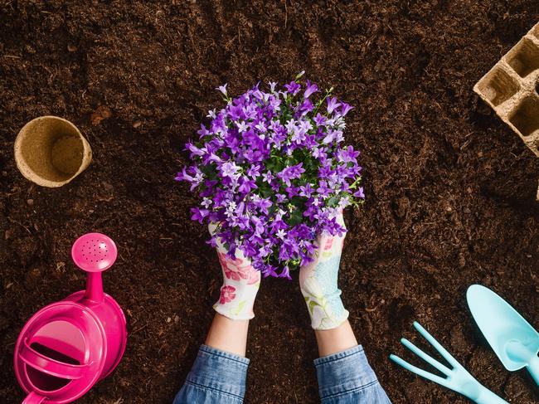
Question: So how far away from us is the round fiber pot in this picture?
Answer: Roughly 113.7 centimeters.

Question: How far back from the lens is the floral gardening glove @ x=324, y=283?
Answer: Roughly 111.8 centimeters.

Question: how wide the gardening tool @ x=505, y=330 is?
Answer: Roughly 6.7 centimeters.

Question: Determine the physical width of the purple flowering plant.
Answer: Roughly 25.9 centimeters.

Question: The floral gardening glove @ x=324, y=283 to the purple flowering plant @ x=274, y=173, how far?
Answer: Roughly 25.6 centimeters.

